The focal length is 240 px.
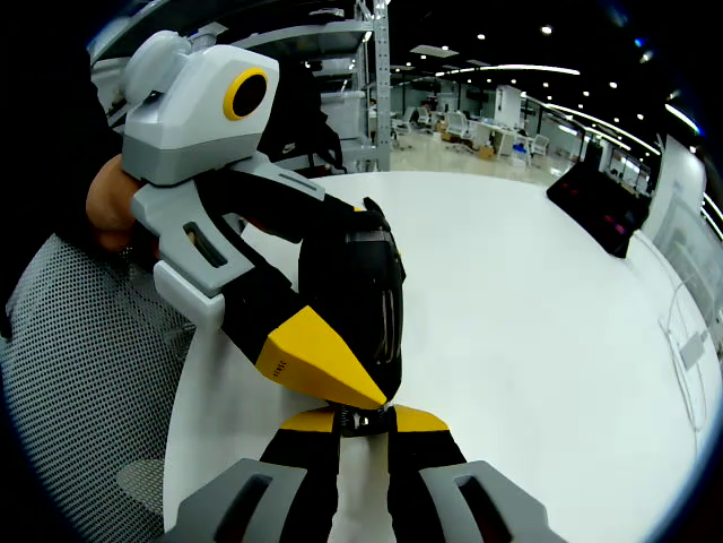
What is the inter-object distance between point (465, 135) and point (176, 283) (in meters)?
4.57

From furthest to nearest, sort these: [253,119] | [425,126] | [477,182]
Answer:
[425,126] → [477,182] → [253,119]

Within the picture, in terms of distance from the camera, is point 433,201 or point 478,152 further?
point 478,152

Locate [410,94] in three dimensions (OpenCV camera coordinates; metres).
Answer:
(1.005, -4.268, 3.924)

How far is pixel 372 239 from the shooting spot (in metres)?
0.10

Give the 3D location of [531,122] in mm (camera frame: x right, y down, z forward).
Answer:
(3662, -3641, 3331)

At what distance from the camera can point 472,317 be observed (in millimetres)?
174

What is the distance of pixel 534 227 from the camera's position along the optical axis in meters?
0.28

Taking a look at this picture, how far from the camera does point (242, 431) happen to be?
11.6 cm

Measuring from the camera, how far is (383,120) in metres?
0.69

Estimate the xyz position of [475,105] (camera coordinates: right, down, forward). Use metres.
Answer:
(2.504, -4.153, 3.833)

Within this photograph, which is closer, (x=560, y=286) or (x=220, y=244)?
(x=220, y=244)

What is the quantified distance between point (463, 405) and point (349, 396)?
0.08 meters

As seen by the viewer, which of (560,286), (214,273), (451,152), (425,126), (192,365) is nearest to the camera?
(214,273)

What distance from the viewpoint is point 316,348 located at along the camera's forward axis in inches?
3.11

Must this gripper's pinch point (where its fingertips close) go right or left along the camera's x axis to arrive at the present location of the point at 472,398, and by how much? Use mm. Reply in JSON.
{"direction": "right", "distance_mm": 64}

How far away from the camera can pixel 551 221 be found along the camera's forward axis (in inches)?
12.19

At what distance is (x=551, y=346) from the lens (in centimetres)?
14.8

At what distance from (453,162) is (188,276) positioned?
354.2 centimetres

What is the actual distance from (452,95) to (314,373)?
5984 mm

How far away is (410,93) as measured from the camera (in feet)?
12.79

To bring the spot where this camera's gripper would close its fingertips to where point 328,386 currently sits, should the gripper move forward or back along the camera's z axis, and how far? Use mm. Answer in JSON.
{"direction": "back", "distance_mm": 44}

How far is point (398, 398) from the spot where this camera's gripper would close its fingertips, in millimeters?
18

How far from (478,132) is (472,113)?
1598 mm

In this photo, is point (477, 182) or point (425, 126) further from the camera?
point (425, 126)

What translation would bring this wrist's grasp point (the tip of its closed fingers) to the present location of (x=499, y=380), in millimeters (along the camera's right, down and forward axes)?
(87, 1, 9)
